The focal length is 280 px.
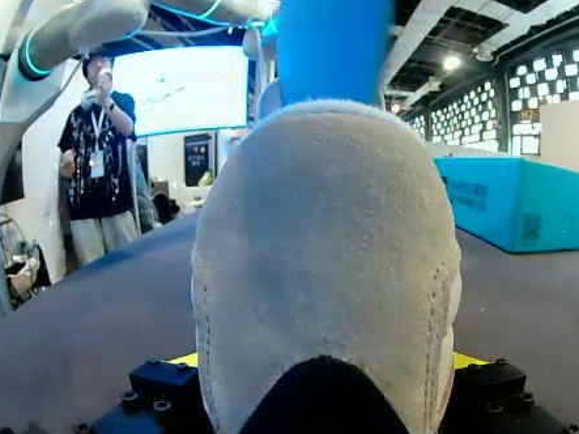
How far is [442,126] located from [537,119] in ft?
8.753

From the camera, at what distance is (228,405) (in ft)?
0.171

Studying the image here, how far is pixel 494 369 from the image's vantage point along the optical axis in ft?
0.194

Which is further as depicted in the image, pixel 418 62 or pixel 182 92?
pixel 418 62

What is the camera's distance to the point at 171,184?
405.2 centimetres

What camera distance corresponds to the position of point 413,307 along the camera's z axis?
0.052 metres

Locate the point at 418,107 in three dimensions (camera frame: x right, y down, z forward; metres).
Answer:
(3.204, -2.917, 6.149)

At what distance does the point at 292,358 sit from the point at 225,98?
2.008 metres

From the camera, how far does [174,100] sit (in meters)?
1.706

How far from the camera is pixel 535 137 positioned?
12.557 ft

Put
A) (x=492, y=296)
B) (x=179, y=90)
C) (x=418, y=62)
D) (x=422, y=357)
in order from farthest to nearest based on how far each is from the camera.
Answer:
(x=418, y=62) → (x=179, y=90) → (x=492, y=296) → (x=422, y=357)

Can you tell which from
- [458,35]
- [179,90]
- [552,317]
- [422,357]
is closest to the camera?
[422,357]

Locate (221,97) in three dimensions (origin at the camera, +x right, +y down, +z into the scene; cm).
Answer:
(-49.9, -84.9, 178.8)

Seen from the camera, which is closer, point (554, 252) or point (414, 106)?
point (554, 252)

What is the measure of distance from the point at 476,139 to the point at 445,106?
1278 mm

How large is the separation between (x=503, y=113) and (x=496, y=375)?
711.3 cm

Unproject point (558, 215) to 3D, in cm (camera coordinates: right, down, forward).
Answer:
(41.6, -1.9, 27.7)

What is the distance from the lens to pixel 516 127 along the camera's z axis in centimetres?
431.7

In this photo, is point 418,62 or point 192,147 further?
point 418,62

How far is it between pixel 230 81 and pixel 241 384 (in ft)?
6.711

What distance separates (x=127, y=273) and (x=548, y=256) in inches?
23.27

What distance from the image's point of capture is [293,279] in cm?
5.5

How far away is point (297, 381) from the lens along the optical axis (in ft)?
0.157
